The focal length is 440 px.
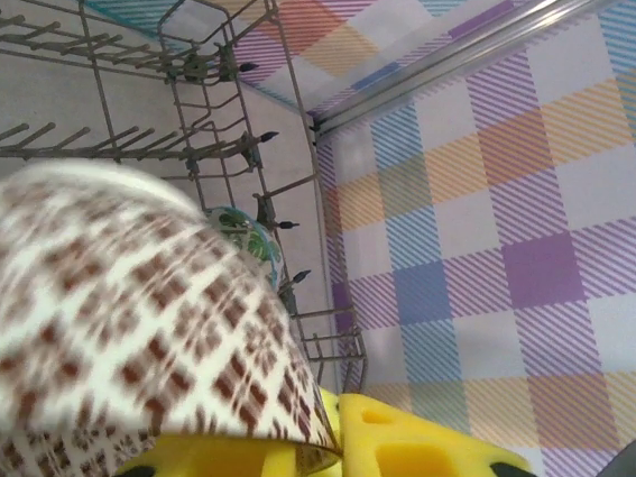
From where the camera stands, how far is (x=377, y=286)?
73.0 cm

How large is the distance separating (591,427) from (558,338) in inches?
4.23

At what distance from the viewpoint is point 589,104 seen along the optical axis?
0.561 m

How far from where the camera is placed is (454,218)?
659mm

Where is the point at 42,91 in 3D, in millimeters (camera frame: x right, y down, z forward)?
(-264, -141, 420)

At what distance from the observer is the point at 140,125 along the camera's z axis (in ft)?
1.576

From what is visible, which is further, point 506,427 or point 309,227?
point 309,227

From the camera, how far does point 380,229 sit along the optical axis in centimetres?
73.9

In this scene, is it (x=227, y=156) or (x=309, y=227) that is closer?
(x=227, y=156)

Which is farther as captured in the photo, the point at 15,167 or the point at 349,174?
the point at 349,174

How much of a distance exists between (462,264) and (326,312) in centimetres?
21.0

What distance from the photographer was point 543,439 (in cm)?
54.6

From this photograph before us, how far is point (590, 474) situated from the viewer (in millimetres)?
509

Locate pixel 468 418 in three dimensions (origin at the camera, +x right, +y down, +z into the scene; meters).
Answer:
(0.211, 0.252, 0.608)

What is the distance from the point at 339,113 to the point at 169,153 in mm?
384

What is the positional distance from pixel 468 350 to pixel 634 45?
1.433ft

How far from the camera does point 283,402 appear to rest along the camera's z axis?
75 millimetres
